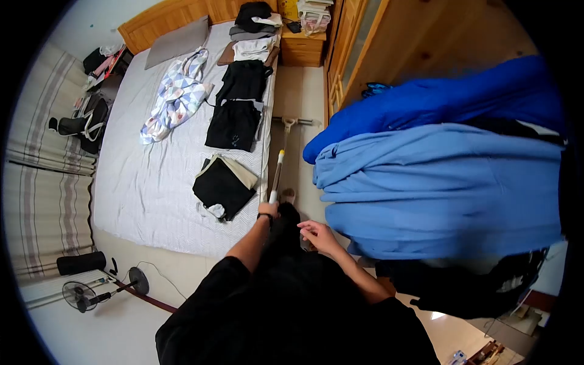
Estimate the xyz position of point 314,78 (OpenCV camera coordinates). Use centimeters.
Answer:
(25.9, -117.7, 164.1)

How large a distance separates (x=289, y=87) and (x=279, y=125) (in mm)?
874

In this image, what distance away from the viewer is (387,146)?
1.240ft

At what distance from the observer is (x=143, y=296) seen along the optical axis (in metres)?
1.390

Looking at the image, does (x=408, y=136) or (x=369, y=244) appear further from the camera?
(x=369, y=244)

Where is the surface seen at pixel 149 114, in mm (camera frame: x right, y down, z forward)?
(-1115, -626, 1081)

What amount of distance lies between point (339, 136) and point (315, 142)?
22.0 centimetres

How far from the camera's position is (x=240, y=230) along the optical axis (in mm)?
1011

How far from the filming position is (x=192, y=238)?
1.037 m

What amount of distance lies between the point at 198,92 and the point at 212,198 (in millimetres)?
751

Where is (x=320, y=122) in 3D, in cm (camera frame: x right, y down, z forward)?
(27.2, -60.7, 150.6)

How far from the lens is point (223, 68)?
1097 mm

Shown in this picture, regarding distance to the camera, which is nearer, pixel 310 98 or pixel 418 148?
pixel 418 148

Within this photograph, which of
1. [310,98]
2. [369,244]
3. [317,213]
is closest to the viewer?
[369,244]

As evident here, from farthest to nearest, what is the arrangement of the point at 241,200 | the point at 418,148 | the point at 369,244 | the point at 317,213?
the point at 317,213 → the point at 241,200 → the point at 369,244 → the point at 418,148

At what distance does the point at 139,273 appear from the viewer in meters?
1.463

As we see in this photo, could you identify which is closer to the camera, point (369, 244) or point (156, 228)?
point (369, 244)

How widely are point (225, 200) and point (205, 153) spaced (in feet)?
1.104

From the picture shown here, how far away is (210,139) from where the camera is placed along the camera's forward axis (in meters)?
1.040

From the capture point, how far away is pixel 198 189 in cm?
100.3

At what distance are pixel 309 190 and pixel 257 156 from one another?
58.0 centimetres

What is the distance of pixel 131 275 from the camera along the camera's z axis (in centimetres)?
146.5

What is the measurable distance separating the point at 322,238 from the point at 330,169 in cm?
27.4
